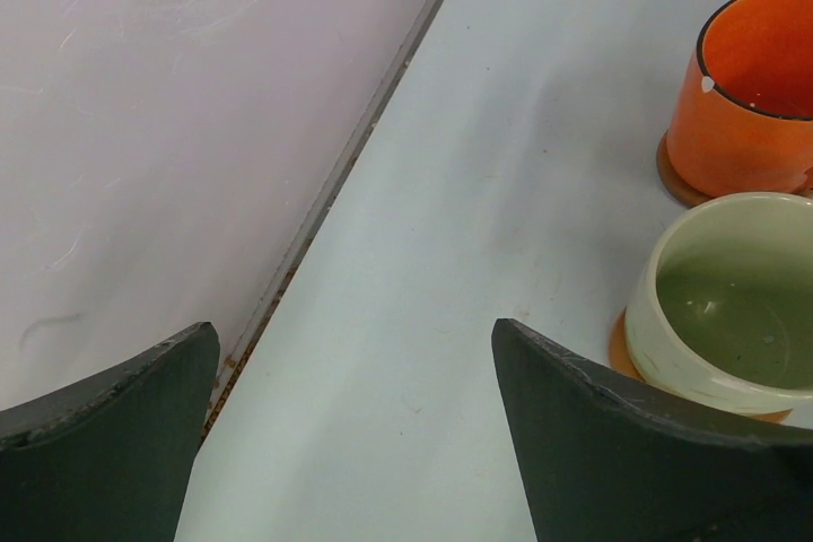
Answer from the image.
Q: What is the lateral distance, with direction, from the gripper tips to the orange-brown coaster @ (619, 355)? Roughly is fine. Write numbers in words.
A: right: fifteen centimetres
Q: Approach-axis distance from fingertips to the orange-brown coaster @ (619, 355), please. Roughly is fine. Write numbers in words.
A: six centimetres
